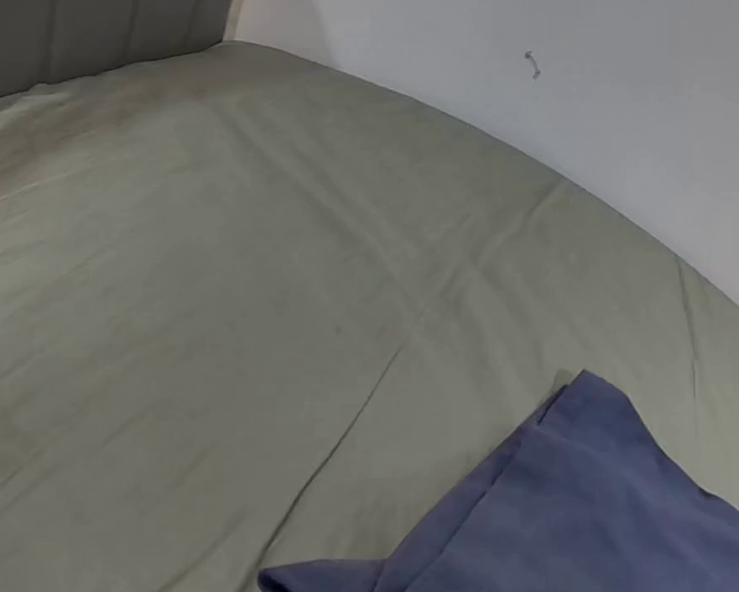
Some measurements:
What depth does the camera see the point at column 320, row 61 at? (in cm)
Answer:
about 94.6 centimetres
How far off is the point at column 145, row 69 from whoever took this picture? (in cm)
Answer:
about 61.9 centimetres
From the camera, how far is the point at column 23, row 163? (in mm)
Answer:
about 340 millimetres
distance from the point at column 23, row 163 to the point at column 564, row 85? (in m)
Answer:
about 0.877 metres
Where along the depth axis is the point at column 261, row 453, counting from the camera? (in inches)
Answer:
about 8.2 inches
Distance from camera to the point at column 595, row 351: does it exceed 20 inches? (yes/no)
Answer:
no
